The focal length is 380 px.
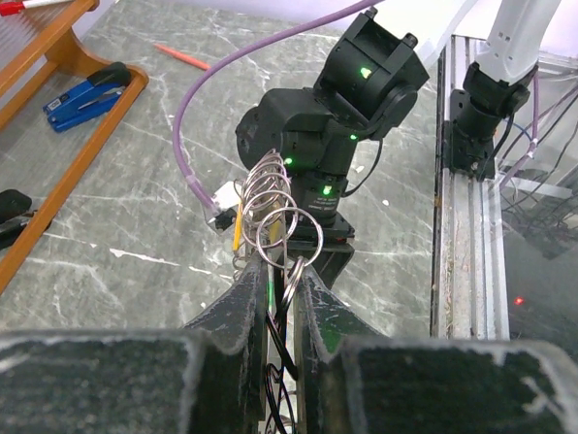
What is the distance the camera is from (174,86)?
0.691 meters

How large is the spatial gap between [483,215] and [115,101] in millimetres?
625

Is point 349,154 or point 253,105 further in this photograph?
point 253,105

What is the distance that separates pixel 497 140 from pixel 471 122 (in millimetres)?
75

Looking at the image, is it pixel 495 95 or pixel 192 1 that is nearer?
pixel 495 95

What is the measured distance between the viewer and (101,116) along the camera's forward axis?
2.096ft

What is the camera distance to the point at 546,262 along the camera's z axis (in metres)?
0.542

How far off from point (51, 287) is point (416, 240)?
49.1 cm

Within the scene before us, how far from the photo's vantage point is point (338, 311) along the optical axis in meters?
0.093

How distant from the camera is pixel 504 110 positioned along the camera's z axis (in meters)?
0.563

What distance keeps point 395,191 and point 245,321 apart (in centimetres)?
53.2

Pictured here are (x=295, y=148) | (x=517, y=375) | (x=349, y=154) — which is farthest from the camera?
(x=349, y=154)

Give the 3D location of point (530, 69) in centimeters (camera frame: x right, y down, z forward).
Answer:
(33.2, -20.3, 51.7)

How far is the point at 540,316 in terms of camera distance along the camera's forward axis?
49.3cm

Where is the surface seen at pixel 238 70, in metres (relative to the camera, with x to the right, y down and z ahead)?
(-0.097, -0.279, 0.723)

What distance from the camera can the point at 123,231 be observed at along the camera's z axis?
527mm

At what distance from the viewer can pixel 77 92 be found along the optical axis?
59.9 centimetres

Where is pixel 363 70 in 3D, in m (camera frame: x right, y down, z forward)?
(0.064, -0.126, 0.325)

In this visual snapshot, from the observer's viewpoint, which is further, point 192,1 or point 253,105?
point 192,1

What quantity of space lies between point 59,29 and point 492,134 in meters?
0.666

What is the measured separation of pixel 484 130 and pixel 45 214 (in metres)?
0.668

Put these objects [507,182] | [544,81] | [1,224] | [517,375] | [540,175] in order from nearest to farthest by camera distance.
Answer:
1. [517,375]
2. [1,224]
3. [507,182]
4. [540,175]
5. [544,81]

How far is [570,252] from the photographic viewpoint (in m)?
0.556
